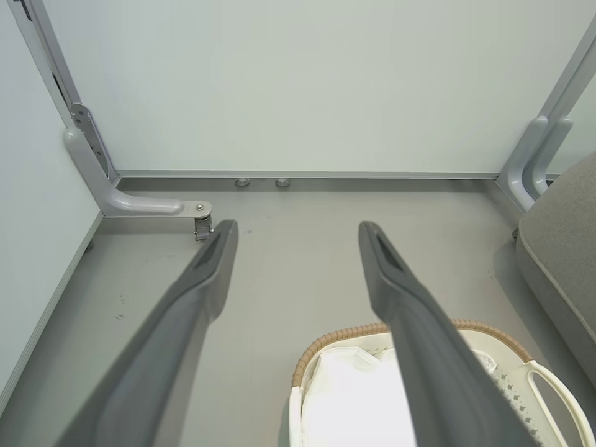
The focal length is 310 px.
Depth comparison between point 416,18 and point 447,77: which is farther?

Point 447,77.

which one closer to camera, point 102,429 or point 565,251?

Point 102,429.

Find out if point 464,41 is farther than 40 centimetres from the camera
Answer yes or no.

Yes.

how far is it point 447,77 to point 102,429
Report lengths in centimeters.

About 69.8 centimetres.

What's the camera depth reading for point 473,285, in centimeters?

About 62.1 centimetres.

